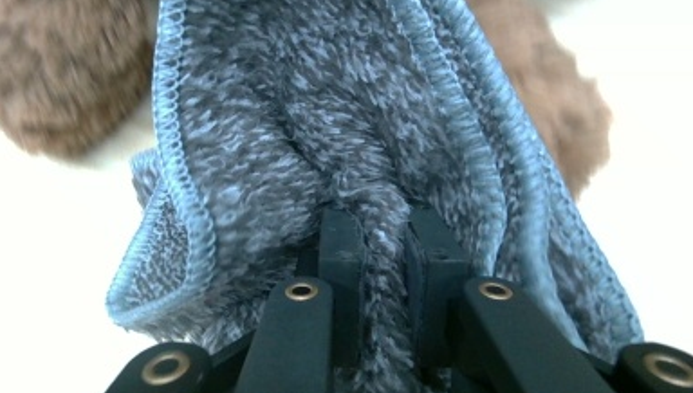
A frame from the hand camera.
- which of point 601,33 and point 266,54 does the camera see from farther away
Answer in a sentence.
- For point 601,33 versus point 266,54, the deeper object is point 601,33.
- which of the cloth @ 322,103 and point 592,190 does the camera see from farther away
Answer in a sentence.
- For the cloth @ 322,103 versus point 592,190, the deeper object is point 592,190.
- which of point 332,143 and point 663,155 does the camera see from farther away
Answer in a sentence.
- For point 332,143 versus point 663,155, the deeper object is point 663,155.
- which of point 385,377 and point 690,29 does the camera see from farther away
Answer in a sentence.
- For point 385,377 versus point 690,29, the deeper object is point 690,29.
